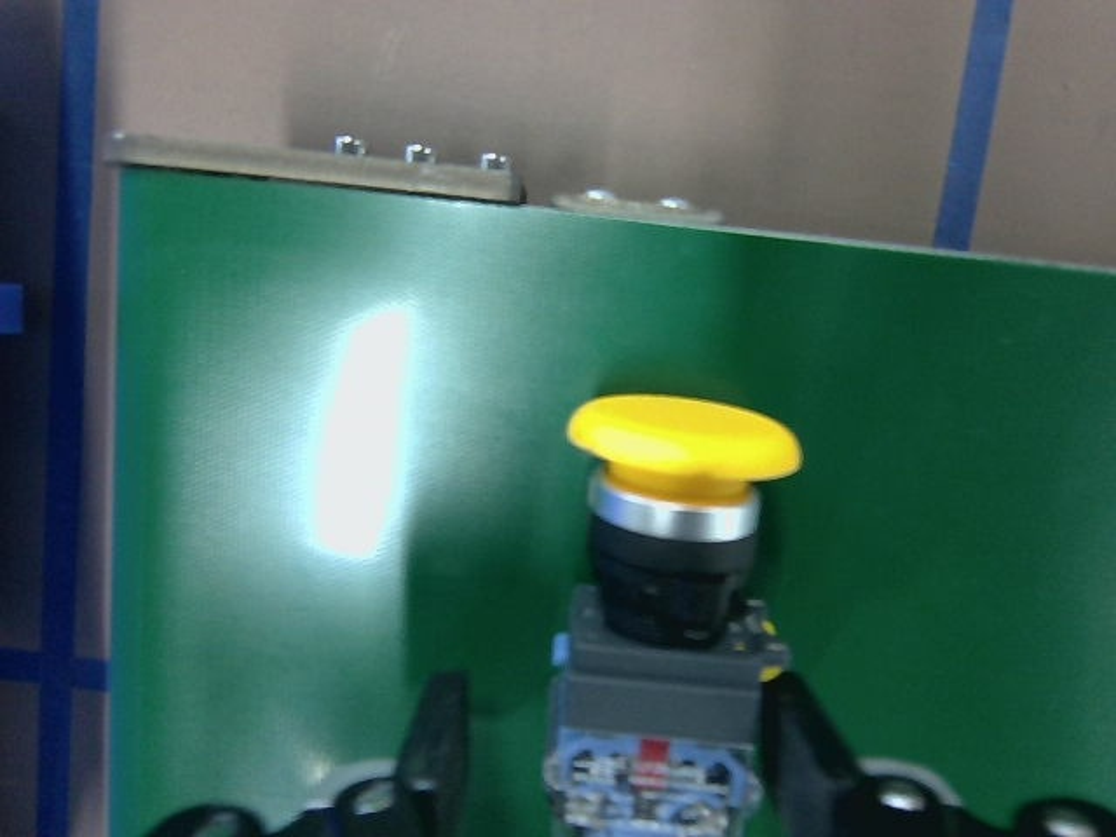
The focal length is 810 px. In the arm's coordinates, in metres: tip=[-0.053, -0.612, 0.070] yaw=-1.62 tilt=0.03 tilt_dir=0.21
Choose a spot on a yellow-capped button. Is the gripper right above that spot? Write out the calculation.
Yellow-capped button: pixel (675, 449)
Going straight down, the gripper lands at: (625, 711)
Gap right in the image ~ 0.009 m
Gap up in the image ~ 0.055 m
Image right, in the arm's axes = (cos(yaw), sin(yaw)) = (cos(-1.62), sin(-1.62)) = (-0.049, -0.999)
Image up, in the arm's axes = (-sin(yaw), cos(yaw)) = (0.999, -0.049)
Move = gap right * image right + gap up * image up = 0.009 * (-0.049, -0.999) + 0.055 * (0.999, -0.049) = (0.055, -0.012) m
Target = tip + move = (-0.053, -0.612) + (0.055, -0.012) = (0.002, -0.624) m
Distance to move = sqrt(0.055**2 + (-0.012)**2) = 0.056 m
Lined up (within 0.02 m)? 0.056 >= 0.02, so no
